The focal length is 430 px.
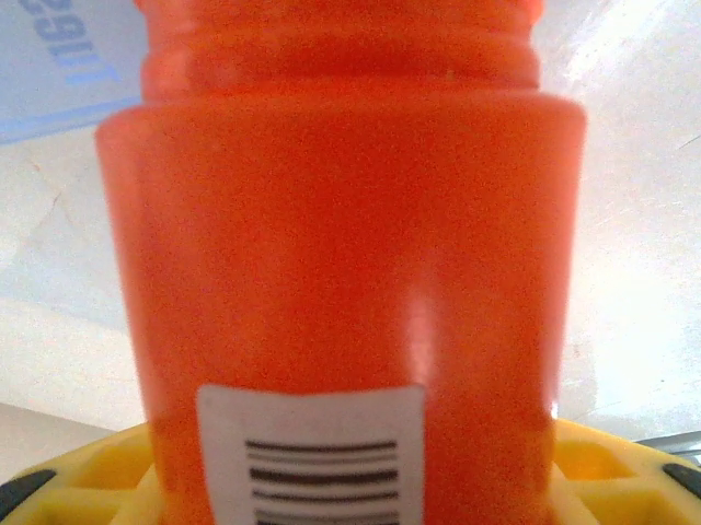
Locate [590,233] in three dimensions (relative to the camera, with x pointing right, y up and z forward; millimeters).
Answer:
(66, 8, 117)

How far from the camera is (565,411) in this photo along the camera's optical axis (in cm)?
22.5

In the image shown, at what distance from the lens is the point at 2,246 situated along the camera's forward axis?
0.552 ft

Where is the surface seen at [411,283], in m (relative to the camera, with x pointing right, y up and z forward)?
(0.006, -0.002, 0.046)

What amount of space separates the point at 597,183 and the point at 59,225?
170 mm

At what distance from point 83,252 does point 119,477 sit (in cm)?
12.0

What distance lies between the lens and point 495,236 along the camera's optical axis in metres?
0.048

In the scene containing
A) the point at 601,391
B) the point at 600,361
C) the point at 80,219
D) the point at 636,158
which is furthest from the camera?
the point at 601,391

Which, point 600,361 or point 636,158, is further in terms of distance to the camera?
point 600,361

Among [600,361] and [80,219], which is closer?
[80,219]

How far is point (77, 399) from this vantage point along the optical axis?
1.174 feet

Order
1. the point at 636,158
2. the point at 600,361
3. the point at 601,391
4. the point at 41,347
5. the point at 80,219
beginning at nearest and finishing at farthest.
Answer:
the point at 636,158, the point at 80,219, the point at 600,361, the point at 601,391, the point at 41,347

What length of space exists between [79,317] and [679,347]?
0.869 ft

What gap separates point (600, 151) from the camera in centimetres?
9.6

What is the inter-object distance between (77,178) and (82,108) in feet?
0.098

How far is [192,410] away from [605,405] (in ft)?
0.727

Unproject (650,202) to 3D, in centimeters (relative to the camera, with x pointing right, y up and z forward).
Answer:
(7.4, 1.5, 10.6)

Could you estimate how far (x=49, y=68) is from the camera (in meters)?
0.099

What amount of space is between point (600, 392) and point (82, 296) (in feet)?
0.795

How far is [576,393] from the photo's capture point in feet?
0.668

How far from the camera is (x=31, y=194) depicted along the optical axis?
0.138m

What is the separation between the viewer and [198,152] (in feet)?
0.145

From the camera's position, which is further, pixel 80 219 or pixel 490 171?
pixel 80 219
